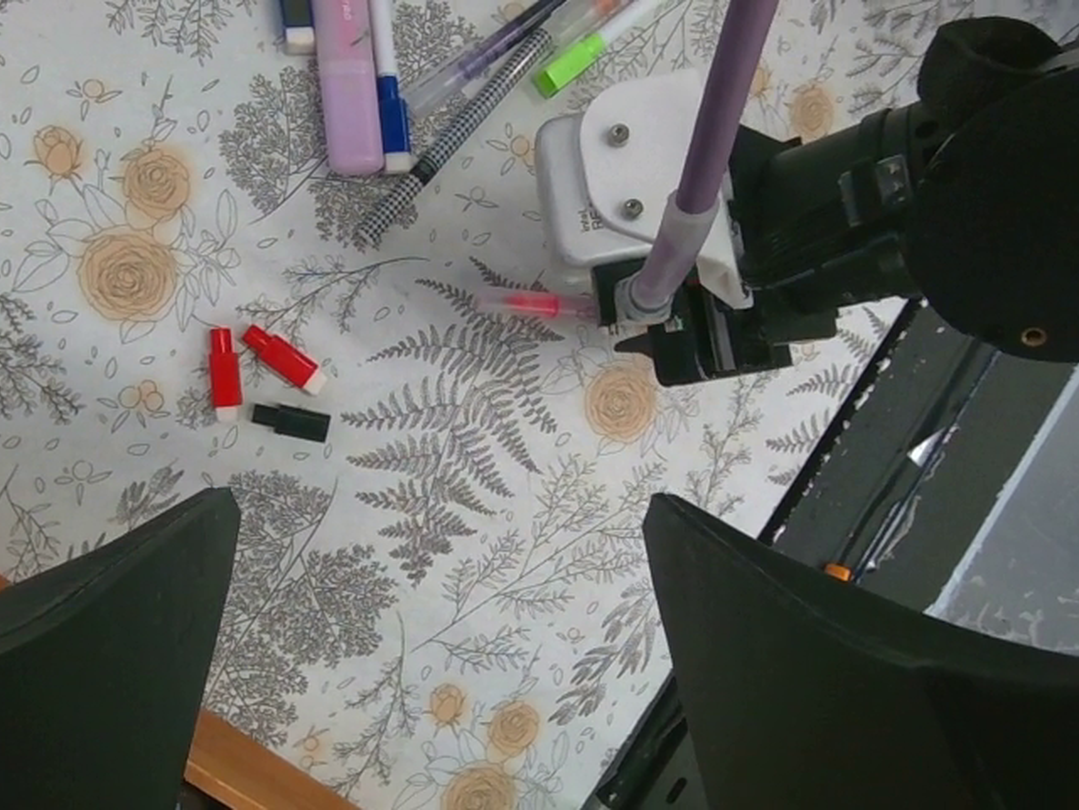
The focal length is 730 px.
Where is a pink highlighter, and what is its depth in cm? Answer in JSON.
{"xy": [353, 63], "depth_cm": 30.6}
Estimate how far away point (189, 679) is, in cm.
12.2
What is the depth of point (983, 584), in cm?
43.9
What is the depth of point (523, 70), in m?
0.337
